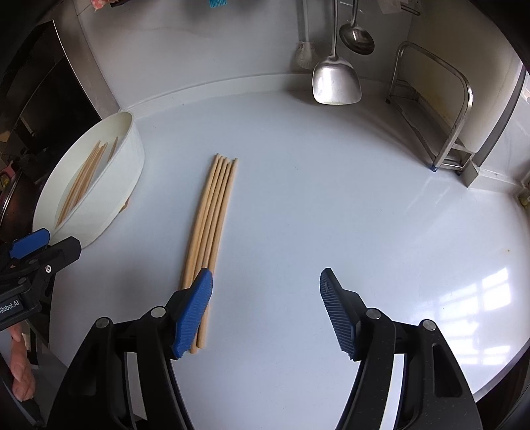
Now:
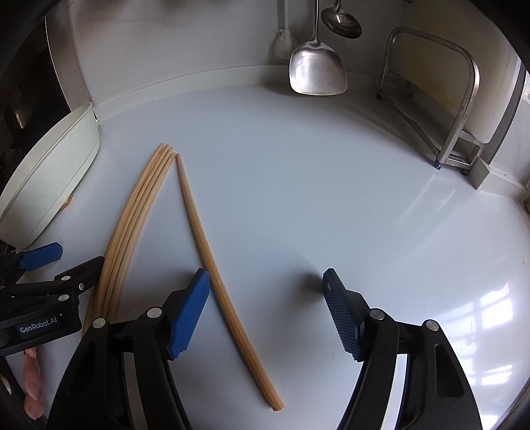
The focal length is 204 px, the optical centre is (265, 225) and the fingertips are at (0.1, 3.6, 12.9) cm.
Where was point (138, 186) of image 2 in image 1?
[207, 193]
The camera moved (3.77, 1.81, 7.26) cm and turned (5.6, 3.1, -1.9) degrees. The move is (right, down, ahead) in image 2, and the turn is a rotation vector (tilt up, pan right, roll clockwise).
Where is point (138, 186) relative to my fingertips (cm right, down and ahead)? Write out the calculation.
Match in image 1: (207, 193)
Lens distortion: too large to triangulate
Depth ~ 16.8 cm
Right of the camera ~ -12.4 cm
Down from the camera ~ -3.8 cm
Offset = (right, down, depth) - fingertips = (-12.4, -3.8, 16.8) - (0.1, 3.6, 12.9) = (-12.5, -7.4, 3.9) cm
If I closed now, would that point be between the fingertips? no
